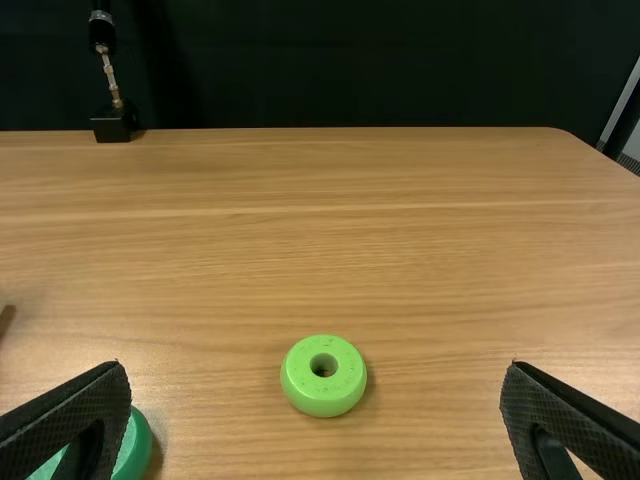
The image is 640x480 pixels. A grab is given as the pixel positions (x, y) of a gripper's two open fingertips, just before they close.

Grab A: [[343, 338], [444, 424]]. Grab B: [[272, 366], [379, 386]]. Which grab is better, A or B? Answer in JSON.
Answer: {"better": "B", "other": "slips"}

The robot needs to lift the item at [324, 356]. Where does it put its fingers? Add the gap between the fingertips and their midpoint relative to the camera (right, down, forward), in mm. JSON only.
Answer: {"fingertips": [[265, 376], [381, 386]], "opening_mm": 74, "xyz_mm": [6, 89, 248]}

